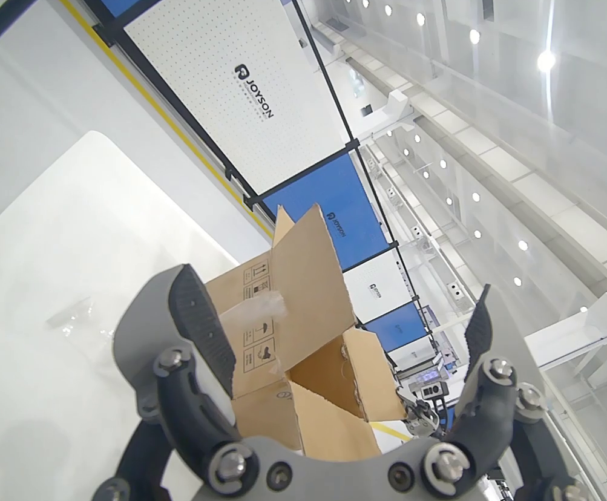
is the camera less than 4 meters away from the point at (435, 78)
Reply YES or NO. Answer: NO
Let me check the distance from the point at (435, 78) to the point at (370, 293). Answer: About 5.84 meters
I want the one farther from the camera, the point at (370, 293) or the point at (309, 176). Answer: The point at (370, 293)
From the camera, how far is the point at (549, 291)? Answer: About 5.14 meters
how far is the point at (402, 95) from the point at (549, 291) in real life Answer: About 5.82 meters
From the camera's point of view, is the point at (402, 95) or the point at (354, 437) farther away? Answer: The point at (402, 95)
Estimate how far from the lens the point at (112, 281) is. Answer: About 0.40 meters
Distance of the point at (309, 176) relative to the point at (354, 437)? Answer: About 2.57 meters
